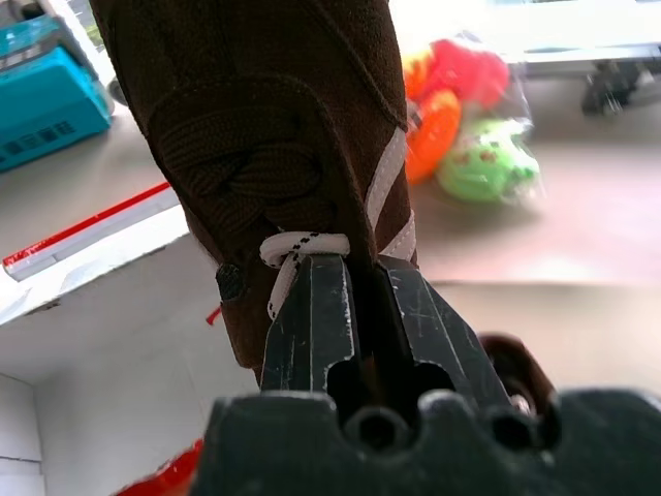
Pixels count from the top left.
What's the distance to the point at x=301, y=278 from the camera position in centimeters? Reply in plain English. -> From the lens, the point at x=301, y=278 is about 8.1 centimetres away.
What is the distance between the point at x=301, y=278 and the point at x=376, y=181, measured point to point in centimeters? Reply in plain English. -> A string stretched from the point at x=301, y=278 to the point at x=376, y=181 would measure 3.5 centimetres.
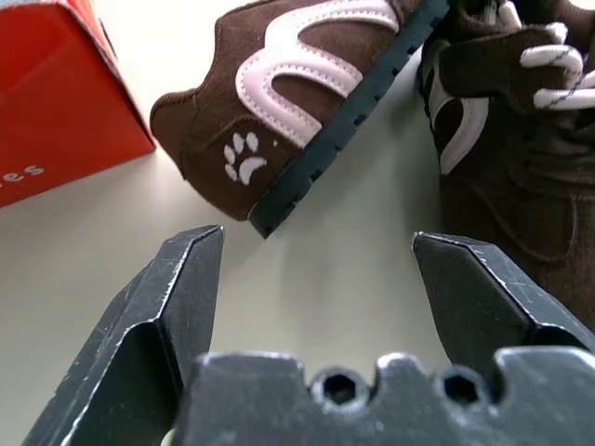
What's the distance to the point at x=103, y=189 from the camera position in centimeters? Reply in plain English. -> From the lens, the point at x=103, y=189 is about 17.6 centimetres away.
What is the distance between the point at x=270, y=270 and the point at x=528, y=53, measured point to point in centimeters? Reply in plain English. -> A string stretched from the point at x=270, y=270 to the point at x=528, y=53 would measure 12.6 centimetres.
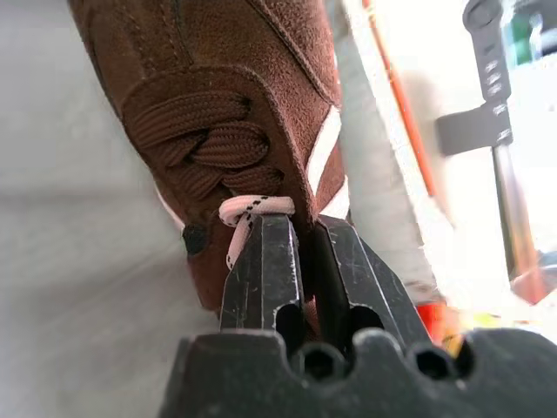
What's the distance to the point at x=273, y=235 from the camera position in centimeters? Reply in plain English. -> From the lens, the point at x=273, y=235 is about 8.0 centimetres away.
What is the distance between the point at x=266, y=244 and the point at x=354, y=341, measured point to point in centimeters? Reply in plain English. -> A string stretched from the point at x=266, y=244 to the point at x=354, y=341 would measure 2.7 centimetres.
